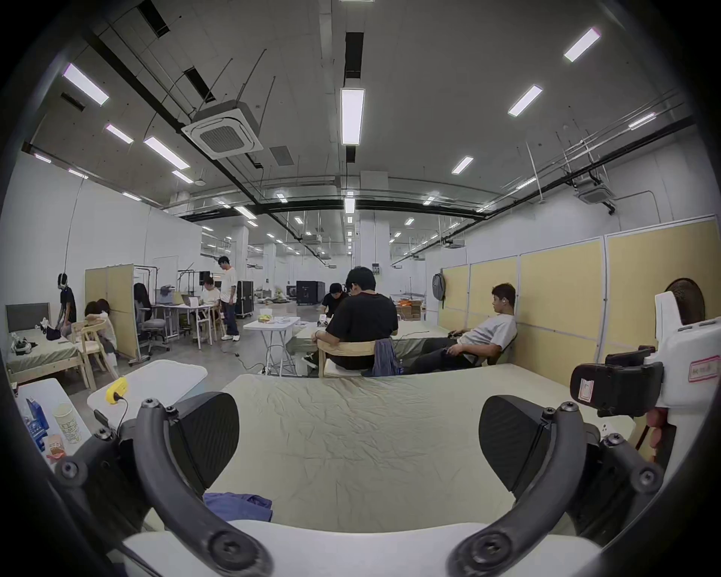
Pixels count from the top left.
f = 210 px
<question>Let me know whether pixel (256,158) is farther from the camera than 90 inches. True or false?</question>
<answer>True.</answer>
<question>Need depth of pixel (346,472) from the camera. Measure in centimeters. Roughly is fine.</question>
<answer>52 centimeters.</answer>
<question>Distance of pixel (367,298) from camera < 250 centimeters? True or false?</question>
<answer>True.</answer>
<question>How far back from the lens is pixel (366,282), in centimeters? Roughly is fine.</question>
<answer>155 centimeters.</answer>
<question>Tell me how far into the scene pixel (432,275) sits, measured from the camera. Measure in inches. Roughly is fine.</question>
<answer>159 inches.</answer>
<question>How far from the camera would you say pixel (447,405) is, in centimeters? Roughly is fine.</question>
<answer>91 centimeters.</answer>
